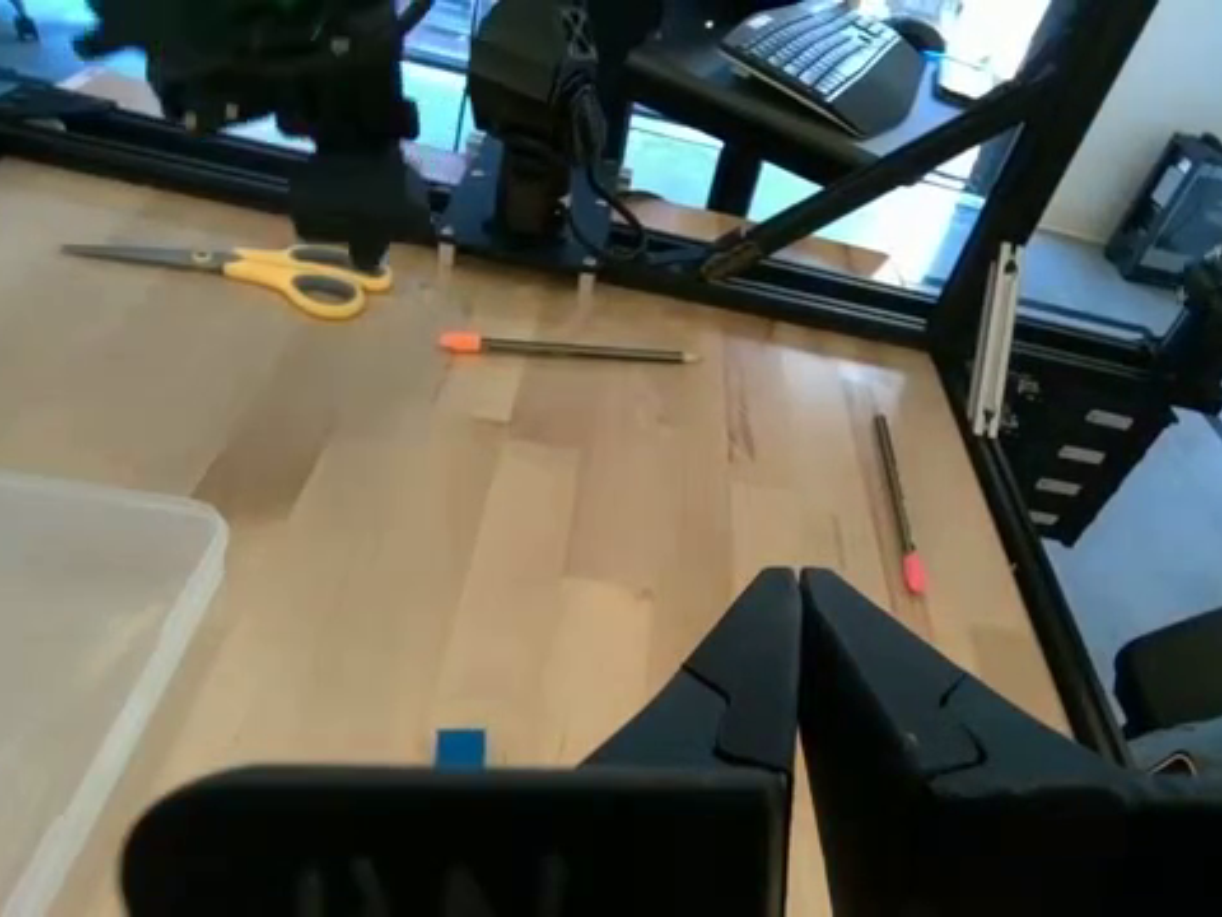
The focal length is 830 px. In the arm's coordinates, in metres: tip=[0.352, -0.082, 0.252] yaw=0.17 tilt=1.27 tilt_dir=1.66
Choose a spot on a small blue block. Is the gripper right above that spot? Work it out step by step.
Small blue block: at (464, 742)
Spot straight below the gripper: below the image
Error right in the image ≈ -0.055 m
Error up in the image ≈ 0.132 m
Image right, in the arm's axes = (cos(yaw), sin(yaw)) = (cos(0.17), sin(0.17)) = (0.986, 0.169)
Image up, in the arm's axes = (-sin(yaw), cos(yaw)) = (-0.169, 0.986)
Move = error right × image right + error up × image up = -0.055 × (0.986, 0.169) + 0.132 × (-0.169, 0.986) = (-0.077, 0.121) m
Goal = tip + move = (0.352, -0.082) + (-0.077, 0.121) = (0.275, 0.039) m
Distance to move = √((-0.077)² + 0.121²) = 0.143 m
Lined up (within 0.02 m)? 0.143 ≥ 0.02, so no
